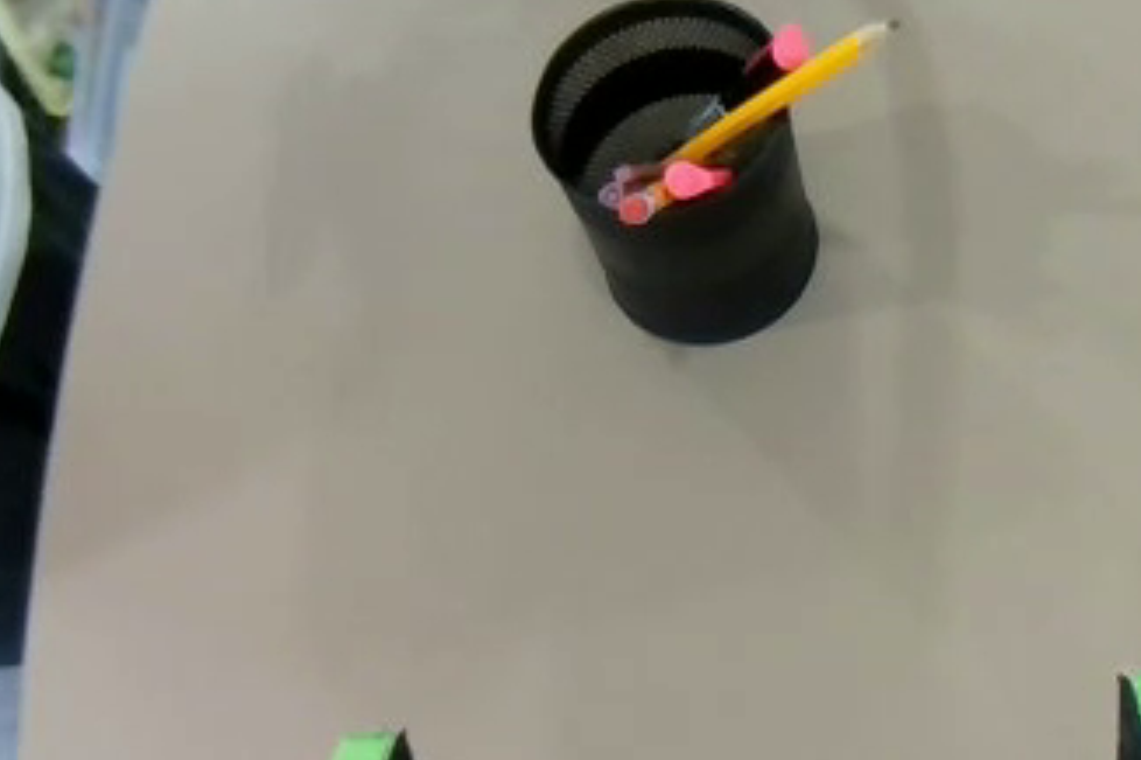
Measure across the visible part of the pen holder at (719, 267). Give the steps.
Actual size ≈ 12.3 cm
Edges: (632, 6), (714, 342)
Size in the image = √((714 - 632)² + (342 - 6)²) = 346 px
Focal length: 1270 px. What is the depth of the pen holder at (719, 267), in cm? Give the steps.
Distance = focal length · actual size / size in the image = 1270 · 12.3 / 346 = 45.1 cm
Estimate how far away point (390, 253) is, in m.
0.498
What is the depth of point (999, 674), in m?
0.406
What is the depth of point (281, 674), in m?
0.439
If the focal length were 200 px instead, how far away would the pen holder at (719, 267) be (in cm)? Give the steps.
Distance = focal length · actual size / size in the image = 200 · 12.3 / 346 = 7.1 cm
